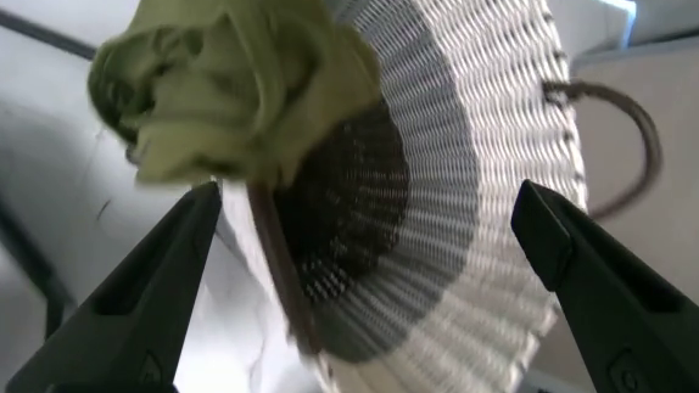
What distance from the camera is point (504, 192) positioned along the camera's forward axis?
0.455 metres

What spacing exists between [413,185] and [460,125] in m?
0.148

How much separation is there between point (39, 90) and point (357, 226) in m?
0.517

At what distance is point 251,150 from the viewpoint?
19.7 cm

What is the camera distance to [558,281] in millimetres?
175

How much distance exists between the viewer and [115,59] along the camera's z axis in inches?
9.84

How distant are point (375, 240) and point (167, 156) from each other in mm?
478

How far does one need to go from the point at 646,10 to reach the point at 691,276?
2.216 feet

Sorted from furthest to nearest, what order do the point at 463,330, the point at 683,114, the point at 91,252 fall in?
the point at 683,114 → the point at 91,252 → the point at 463,330

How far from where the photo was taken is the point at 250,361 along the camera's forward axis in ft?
2.355

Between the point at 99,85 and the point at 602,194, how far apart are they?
0.984 metres

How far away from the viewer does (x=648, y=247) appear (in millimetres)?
810

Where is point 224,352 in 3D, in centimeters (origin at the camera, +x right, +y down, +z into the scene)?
(-22.6, 28.2, 69.5)

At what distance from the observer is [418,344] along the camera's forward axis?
47.5 centimetres

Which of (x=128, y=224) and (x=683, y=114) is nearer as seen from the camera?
(x=128, y=224)

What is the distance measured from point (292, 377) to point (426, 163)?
1.631ft

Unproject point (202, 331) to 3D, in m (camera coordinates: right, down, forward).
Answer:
(-0.258, 0.237, 0.675)

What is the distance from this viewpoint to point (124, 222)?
609 mm

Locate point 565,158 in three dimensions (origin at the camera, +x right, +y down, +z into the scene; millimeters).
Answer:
(204, -36, 375)

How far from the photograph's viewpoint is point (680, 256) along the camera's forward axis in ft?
2.507

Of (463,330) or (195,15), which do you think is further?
(463,330)

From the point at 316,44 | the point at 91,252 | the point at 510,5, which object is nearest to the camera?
the point at 316,44

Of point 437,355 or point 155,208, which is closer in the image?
point 437,355
